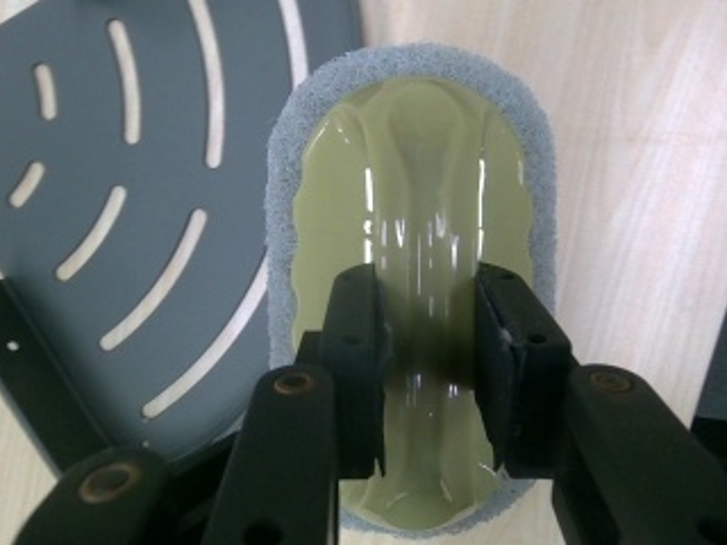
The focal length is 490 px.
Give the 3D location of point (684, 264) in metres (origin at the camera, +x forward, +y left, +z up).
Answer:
(0.238, -0.159, 0.004)

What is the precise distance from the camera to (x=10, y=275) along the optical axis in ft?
0.81

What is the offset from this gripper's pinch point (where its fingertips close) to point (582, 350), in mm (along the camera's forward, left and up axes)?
(134, -99, -32)

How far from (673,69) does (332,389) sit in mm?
244

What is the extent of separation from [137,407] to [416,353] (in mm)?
213

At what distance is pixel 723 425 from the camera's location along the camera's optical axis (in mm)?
346

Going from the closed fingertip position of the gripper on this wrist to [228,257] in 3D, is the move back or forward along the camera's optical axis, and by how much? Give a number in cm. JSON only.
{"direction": "forward", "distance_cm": 13.1}

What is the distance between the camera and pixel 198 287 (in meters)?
0.25

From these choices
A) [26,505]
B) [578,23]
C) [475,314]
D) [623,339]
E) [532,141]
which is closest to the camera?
[475,314]

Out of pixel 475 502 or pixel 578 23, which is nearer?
pixel 475 502

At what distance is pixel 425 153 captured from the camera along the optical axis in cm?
9.5

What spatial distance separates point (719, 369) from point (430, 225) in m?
0.33

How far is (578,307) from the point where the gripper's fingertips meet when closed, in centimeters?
16.2

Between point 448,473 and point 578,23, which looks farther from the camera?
point 578,23

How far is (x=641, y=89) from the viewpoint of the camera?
22.7 centimetres

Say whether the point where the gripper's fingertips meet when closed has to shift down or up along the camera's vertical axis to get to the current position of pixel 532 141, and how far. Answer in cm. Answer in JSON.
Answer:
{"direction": "up", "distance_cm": 3.8}

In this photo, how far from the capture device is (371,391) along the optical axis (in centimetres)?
7.5

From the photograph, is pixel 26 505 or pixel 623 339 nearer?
pixel 623 339

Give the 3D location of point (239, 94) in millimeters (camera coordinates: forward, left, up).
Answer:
(233, 58, 84)

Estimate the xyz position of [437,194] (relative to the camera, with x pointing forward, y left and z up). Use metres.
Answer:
(0.095, -0.014, 0.015)

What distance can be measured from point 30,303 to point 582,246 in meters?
0.28

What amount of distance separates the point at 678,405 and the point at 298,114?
24.7 centimetres

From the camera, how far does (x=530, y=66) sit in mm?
228

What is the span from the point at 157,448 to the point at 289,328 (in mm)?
179

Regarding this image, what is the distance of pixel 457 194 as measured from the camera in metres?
0.10

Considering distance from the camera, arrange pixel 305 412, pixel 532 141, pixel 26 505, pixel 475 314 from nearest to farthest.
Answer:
pixel 305 412
pixel 475 314
pixel 532 141
pixel 26 505

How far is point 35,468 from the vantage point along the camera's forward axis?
26.3 cm
